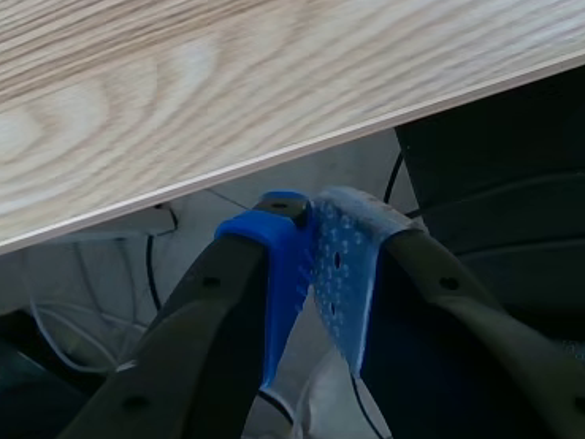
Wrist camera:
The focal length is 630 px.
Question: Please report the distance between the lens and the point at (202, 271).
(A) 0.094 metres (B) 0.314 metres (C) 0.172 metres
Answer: A

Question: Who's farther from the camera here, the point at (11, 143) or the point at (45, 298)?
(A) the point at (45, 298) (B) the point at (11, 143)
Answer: A

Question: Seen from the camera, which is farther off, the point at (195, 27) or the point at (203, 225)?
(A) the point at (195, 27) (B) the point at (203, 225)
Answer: B

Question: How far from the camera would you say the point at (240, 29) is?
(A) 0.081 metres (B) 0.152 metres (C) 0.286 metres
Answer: B

